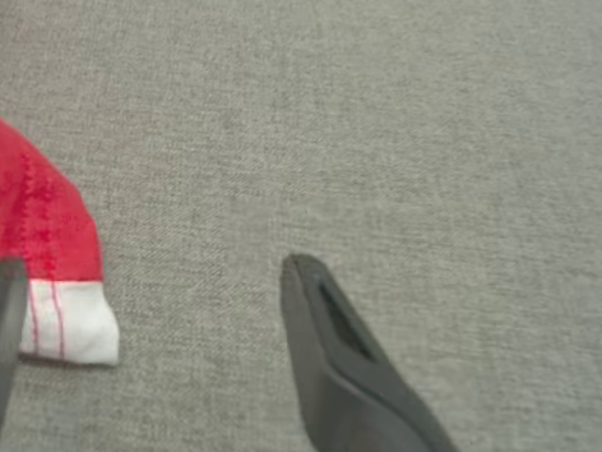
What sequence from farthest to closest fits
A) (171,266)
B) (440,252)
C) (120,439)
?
(440,252)
(171,266)
(120,439)

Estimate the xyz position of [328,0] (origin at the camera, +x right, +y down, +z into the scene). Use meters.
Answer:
(0.009, -0.082, 0.236)

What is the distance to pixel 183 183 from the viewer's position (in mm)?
157

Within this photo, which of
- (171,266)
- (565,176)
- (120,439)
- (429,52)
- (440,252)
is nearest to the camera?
(120,439)

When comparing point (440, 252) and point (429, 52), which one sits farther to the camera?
point (429, 52)

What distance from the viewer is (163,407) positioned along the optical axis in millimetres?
121

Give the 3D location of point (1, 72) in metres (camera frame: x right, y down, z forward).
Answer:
(-0.085, -0.045, 0.167)

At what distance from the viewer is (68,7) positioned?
0.644 ft

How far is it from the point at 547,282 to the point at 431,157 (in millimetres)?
45

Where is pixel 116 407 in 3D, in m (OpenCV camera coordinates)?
(-0.036, 0.036, 0.118)

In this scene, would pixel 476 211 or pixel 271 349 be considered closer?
pixel 271 349

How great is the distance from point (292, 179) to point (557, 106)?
0.099 meters

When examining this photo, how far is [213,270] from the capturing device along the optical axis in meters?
0.142

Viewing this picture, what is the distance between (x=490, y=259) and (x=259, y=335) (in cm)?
6.3

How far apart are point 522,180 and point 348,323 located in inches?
4.45

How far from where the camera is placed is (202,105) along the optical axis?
0.178 meters

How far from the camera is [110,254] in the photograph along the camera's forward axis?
138 millimetres

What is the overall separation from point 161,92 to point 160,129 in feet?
0.053

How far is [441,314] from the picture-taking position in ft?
0.496

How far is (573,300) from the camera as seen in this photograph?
0.164 meters

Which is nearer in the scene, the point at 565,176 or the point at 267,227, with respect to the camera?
the point at 267,227

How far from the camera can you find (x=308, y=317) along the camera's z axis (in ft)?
0.310

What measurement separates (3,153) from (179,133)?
0.055 m
